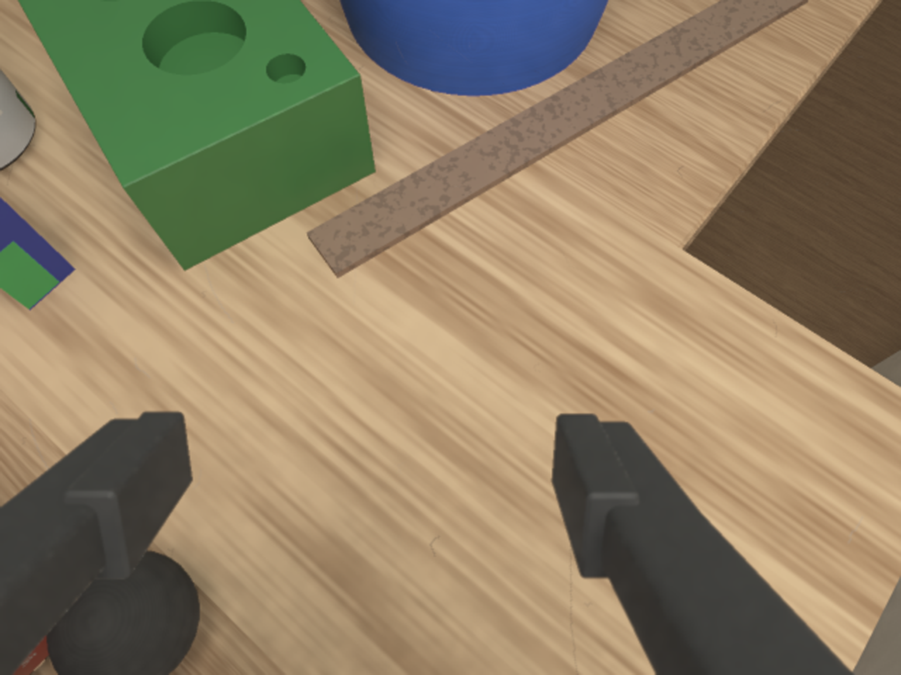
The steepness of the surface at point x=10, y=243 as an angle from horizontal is 90 deg.
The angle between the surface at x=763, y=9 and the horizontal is 0 deg.
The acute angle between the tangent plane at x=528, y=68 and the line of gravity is 8 deg.
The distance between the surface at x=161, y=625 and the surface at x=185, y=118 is 7 inches.
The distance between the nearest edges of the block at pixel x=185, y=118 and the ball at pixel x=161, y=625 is 5 inches.
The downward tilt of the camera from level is 66 deg.
